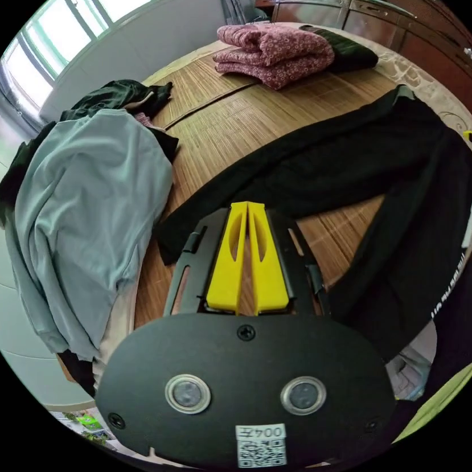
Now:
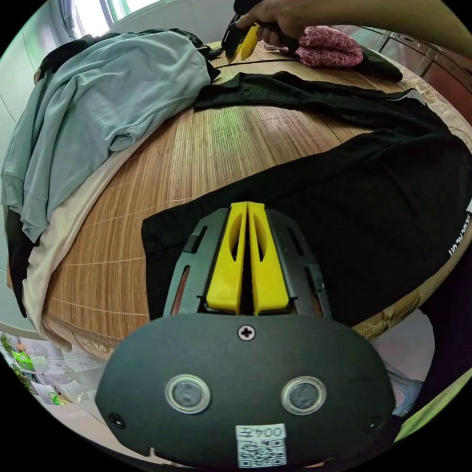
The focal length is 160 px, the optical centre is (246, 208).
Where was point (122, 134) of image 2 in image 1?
[121, 279]
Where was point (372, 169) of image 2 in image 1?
[364, 277]
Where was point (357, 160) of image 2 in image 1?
[350, 273]
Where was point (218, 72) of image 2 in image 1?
[177, 140]
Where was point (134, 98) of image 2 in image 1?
[107, 228]
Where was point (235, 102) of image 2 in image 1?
[211, 202]
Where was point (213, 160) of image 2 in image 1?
hidden
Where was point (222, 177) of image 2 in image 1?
hidden
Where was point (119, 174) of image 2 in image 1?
[139, 308]
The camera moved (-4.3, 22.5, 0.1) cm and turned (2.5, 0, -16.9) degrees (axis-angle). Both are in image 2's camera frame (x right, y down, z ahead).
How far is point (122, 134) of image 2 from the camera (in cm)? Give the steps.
In image 1: (121, 279)
Lens distortion: too large to triangulate
Depth ≈ 24.9 cm
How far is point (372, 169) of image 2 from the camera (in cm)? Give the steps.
In image 1: (364, 277)
Lens distortion: too large to triangulate
Depth ≈ 19.2 cm
